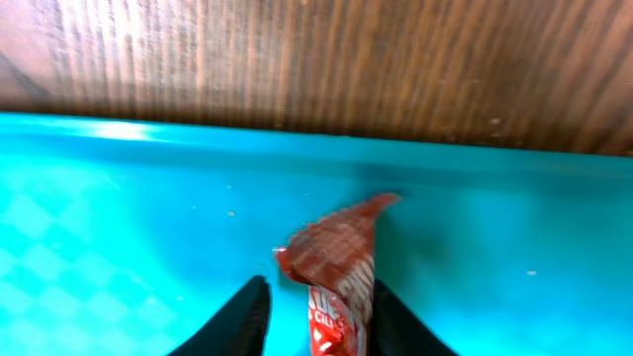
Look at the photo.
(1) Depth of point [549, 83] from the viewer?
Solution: 3.0 in
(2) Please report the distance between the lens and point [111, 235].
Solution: 4.0 in
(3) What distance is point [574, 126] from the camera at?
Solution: 3.2 in
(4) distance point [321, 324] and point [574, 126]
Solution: 3.2 in
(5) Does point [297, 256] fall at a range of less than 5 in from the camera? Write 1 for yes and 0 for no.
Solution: 1
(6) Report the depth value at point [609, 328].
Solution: 4.0 in
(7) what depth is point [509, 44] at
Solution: 2.9 in
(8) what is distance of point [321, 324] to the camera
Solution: 2.9 in
